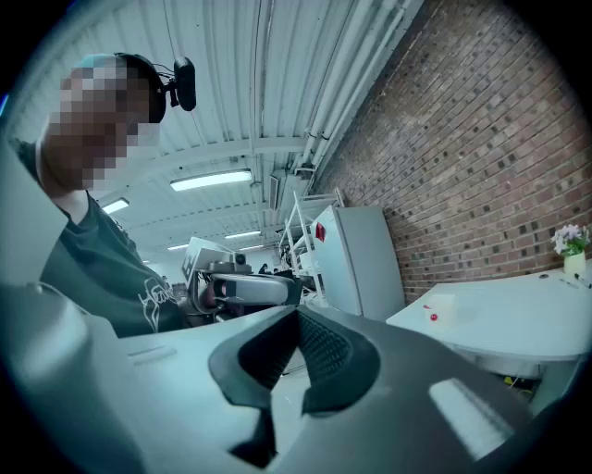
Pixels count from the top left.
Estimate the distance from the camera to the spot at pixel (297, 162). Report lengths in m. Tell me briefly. Roughly 2.02 meters from the viewpoint.
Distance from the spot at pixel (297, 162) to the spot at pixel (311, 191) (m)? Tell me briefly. 0.89 meters or so.
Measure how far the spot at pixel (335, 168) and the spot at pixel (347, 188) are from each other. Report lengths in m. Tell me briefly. 0.41 meters
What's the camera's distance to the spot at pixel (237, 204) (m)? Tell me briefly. That's 3.35 meters.
